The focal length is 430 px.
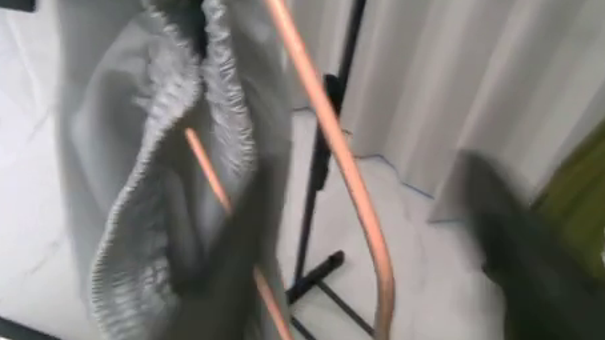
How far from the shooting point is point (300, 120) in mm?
1783

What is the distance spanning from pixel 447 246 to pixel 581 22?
2.600 feet

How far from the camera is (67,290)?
120.4 cm

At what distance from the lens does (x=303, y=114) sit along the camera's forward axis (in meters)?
1.833

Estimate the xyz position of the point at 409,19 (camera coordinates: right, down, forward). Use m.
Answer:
(0.332, -0.465, 1.313)

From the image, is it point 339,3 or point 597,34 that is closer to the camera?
point 597,34

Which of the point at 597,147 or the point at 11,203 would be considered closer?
the point at 597,147

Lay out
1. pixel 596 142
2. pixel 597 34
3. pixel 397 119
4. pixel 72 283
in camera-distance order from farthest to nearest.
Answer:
pixel 397 119 → pixel 72 283 → pixel 597 34 → pixel 596 142

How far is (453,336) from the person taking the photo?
3.982ft

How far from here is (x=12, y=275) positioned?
121.8 cm

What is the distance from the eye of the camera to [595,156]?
1.908ft

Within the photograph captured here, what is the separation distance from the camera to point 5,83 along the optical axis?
5.800 ft

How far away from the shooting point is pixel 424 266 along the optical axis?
137.7 centimetres

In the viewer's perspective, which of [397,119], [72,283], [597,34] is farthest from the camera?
[397,119]

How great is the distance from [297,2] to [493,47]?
717mm

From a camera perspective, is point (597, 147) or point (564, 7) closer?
point (597, 147)

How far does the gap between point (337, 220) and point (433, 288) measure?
1.265 ft

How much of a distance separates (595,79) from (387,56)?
62.0 cm

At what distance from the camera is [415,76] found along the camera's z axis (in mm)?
1411

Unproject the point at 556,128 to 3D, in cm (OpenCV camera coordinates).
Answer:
(68.5, -11.2, 111.1)

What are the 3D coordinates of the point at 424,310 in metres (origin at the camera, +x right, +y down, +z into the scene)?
(0.369, 0.422, 1.269)

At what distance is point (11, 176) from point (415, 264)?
4.403 feet

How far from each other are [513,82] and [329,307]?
816mm
